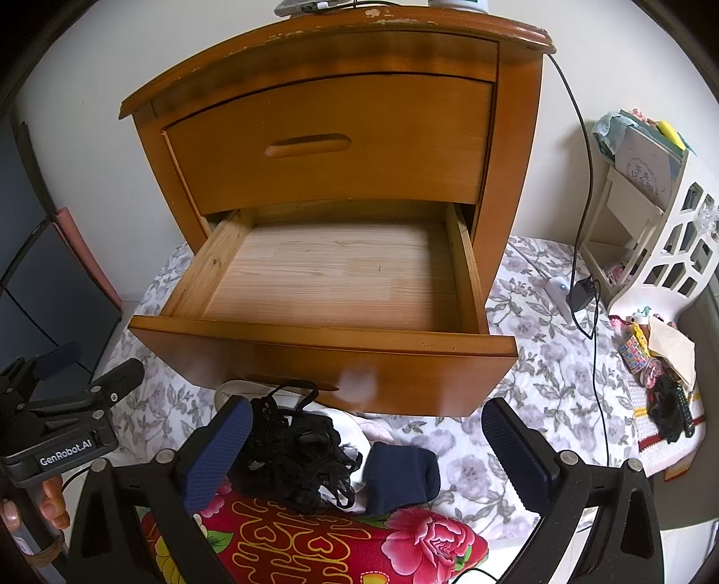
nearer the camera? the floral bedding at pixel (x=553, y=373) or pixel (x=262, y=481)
Pixel (x=262, y=481)
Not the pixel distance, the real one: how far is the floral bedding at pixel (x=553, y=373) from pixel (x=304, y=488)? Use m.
About 0.460m
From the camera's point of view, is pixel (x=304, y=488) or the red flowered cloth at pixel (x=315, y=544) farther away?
Pixel (x=304, y=488)
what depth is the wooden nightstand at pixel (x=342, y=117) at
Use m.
About 0.224m
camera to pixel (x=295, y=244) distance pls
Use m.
About 0.422m
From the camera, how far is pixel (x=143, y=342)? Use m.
About 0.243m
